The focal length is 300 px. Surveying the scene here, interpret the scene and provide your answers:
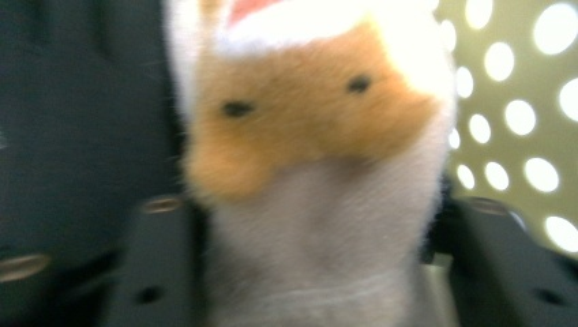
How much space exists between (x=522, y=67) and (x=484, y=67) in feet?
0.035

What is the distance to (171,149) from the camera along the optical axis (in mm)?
87

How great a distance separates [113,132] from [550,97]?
12.4cm

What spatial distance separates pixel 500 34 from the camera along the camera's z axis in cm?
7.2

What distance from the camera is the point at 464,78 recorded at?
0.076 meters

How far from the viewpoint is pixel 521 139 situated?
0.245 feet

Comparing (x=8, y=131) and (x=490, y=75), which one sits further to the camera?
(x=8, y=131)

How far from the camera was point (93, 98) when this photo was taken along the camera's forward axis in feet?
0.333

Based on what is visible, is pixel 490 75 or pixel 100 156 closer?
pixel 490 75

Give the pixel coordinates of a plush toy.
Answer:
[321,136]

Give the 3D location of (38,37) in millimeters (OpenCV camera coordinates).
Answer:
(-90, -45, 105)

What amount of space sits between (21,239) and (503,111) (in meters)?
0.145

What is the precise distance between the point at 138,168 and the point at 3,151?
5.6cm

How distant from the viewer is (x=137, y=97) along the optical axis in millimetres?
102

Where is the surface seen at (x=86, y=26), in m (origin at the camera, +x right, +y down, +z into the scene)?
(-0.073, -0.049, 0.105)

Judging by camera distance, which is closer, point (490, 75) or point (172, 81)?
point (490, 75)

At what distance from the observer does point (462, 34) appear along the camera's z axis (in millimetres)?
80

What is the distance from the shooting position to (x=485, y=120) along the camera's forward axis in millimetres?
83
